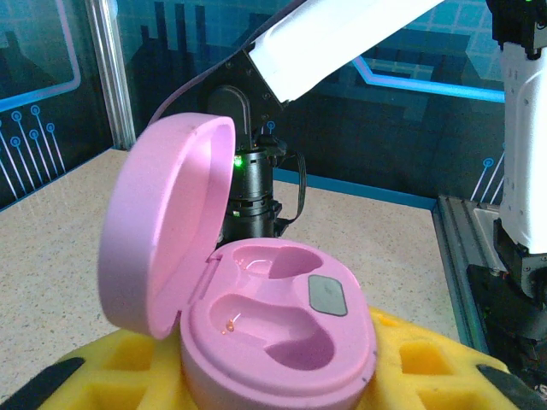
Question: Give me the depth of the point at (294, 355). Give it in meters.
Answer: About 0.067 meters.

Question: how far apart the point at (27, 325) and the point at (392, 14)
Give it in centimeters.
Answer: It's about 47.2 centimeters.

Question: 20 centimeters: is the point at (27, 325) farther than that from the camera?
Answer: Yep.

